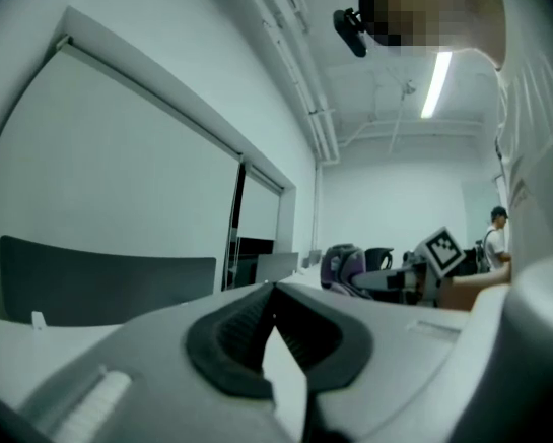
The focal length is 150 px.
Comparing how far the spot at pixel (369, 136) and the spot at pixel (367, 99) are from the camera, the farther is the spot at pixel (369, 136).
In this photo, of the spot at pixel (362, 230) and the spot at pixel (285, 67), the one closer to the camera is the spot at pixel (285, 67).
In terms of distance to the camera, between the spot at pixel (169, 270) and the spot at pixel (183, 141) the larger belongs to the spot at pixel (183, 141).
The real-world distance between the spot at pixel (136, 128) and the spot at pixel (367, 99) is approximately 11 feet.
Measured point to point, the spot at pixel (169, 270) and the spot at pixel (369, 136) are 12 feet apart.
